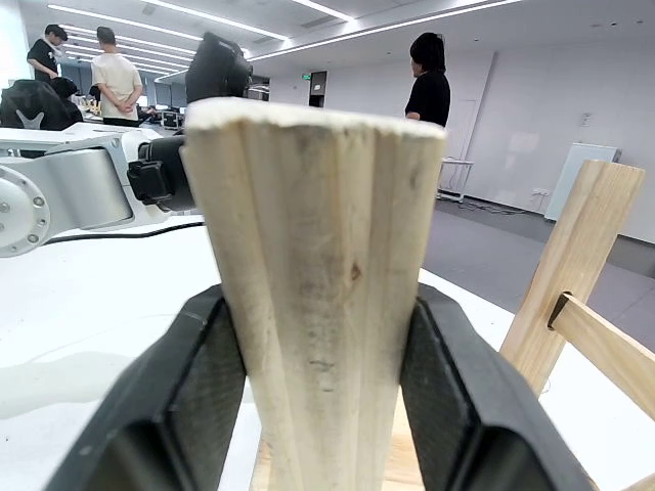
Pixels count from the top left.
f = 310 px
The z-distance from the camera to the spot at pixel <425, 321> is sixty-eight millimetres.
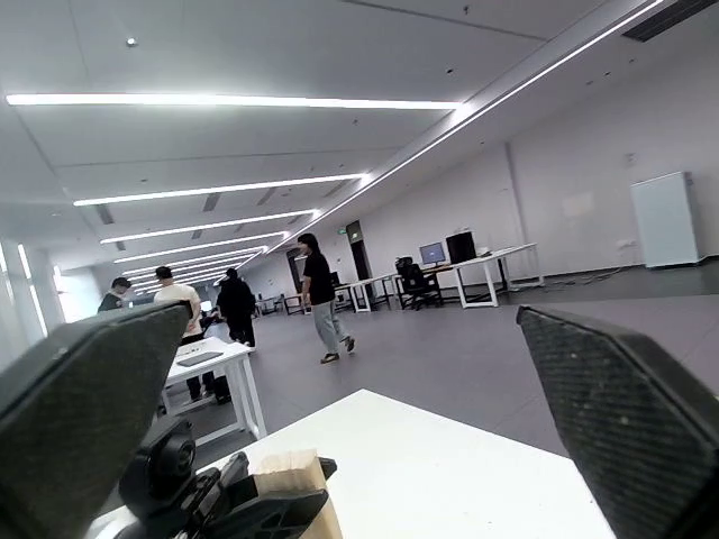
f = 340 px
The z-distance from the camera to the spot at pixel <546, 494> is four hundred thirteen millimetres.
